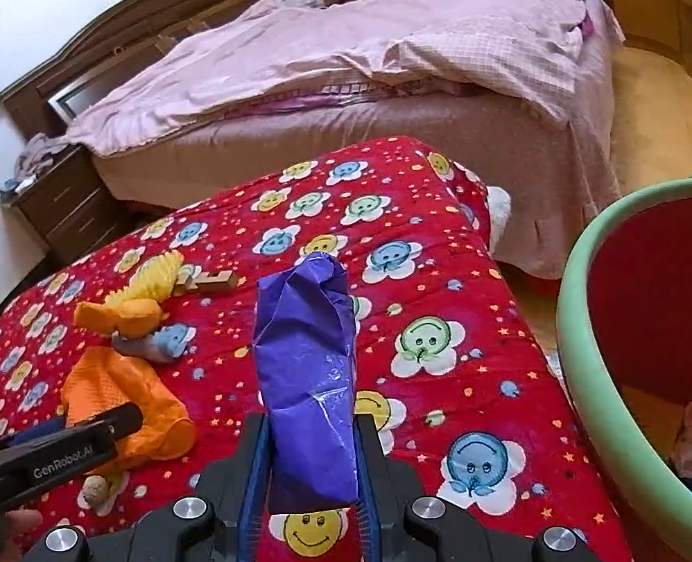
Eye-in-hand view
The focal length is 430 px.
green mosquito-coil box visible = No
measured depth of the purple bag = 4.8 inches
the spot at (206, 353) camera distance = 10.3 inches
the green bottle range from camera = Not in frame
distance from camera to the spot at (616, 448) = 5.2 inches
